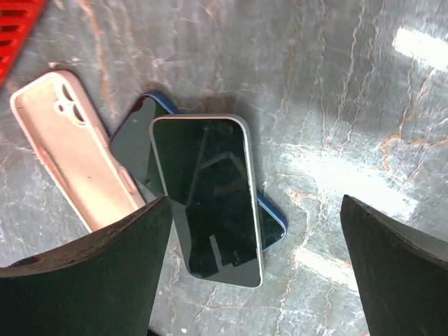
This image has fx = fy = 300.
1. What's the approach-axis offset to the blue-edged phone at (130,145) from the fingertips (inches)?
approx. 3.1 in
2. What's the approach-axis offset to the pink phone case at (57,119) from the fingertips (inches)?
approx. 4.4 in
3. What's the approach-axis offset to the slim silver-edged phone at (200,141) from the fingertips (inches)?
approx. 2.4 in
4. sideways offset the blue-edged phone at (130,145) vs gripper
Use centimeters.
9.6 cm left
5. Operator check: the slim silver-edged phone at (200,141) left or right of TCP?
left
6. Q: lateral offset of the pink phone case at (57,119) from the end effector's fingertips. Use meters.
0.166 m left
